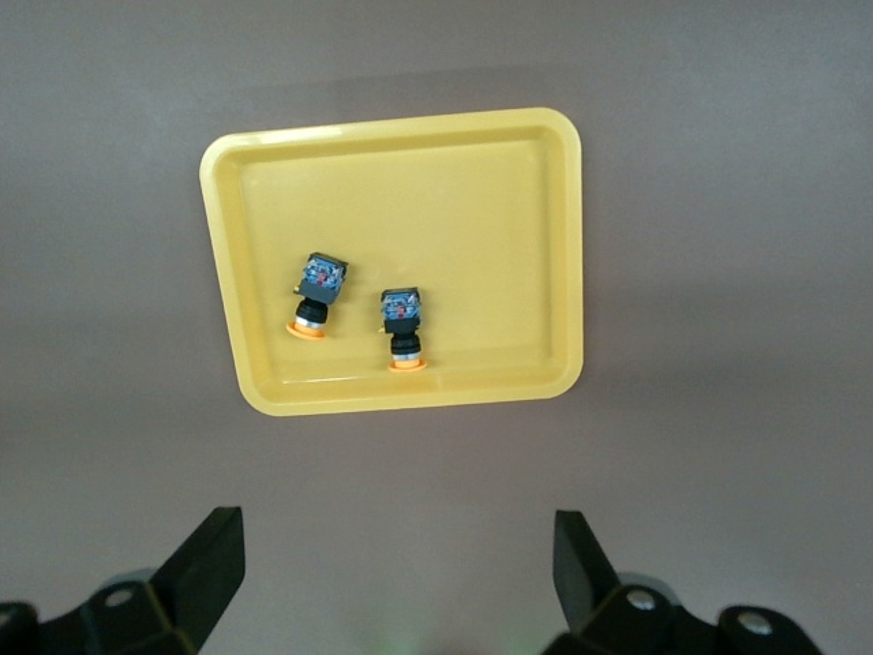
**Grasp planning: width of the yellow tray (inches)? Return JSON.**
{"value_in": 13.0}

